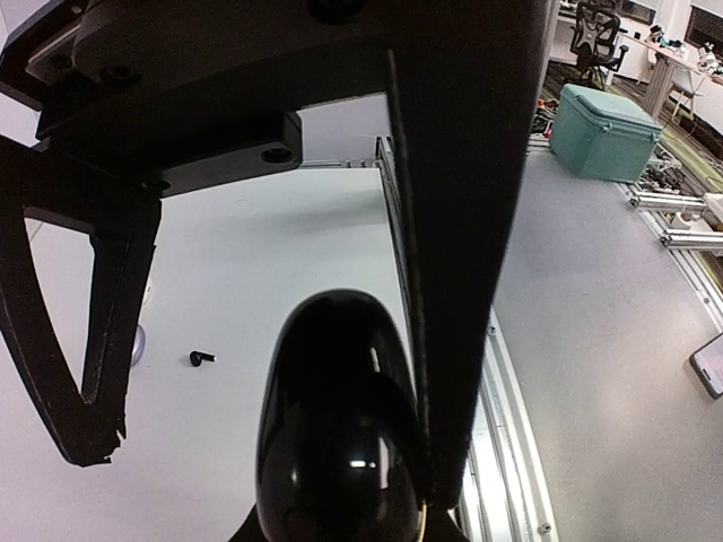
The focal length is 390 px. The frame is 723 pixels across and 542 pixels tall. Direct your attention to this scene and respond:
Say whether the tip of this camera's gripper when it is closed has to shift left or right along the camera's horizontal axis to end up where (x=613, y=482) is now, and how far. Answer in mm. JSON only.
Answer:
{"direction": "right", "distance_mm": 289}

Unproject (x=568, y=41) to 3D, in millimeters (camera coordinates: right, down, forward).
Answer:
(2547, -2611, 3471)

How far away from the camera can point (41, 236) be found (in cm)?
60.2

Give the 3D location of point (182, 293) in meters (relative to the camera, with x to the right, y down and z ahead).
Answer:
(-0.238, 0.040, 0.507)

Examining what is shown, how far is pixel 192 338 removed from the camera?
0.45 metres

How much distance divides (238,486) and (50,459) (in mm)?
249

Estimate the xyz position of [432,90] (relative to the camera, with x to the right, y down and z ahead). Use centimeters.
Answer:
(0.9, -1.9, 3.9)

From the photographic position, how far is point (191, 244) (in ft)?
1.89

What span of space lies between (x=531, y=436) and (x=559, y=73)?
15.226 ft

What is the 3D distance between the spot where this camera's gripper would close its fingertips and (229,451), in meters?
0.33

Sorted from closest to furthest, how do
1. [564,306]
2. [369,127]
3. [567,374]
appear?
[567,374]
[564,306]
[369,127]

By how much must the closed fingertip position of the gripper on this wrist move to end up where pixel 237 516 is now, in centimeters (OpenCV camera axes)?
(-11.0, 19.2, 21.4)

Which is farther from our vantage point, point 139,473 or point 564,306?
point 564,306

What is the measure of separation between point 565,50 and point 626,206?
4242 mm

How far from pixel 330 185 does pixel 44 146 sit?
0.62m

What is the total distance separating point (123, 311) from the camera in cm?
9.4

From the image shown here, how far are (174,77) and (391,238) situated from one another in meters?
0.54

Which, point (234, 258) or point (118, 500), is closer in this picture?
point (118, 500)

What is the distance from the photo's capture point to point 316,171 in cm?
72.1

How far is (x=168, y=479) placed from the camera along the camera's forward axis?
1.073ft

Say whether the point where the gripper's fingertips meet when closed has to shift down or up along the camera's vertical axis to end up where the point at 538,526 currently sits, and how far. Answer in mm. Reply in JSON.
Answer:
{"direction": "down", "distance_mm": 201}

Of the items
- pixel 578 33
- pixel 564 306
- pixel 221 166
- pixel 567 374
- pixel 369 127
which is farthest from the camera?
pixel 578 33

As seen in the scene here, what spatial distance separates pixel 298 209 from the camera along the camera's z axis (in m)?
0.64

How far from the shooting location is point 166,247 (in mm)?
570

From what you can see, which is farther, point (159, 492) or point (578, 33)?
point (578, 33)

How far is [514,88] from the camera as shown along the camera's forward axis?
0.04 m

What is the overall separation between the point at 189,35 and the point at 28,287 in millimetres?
62
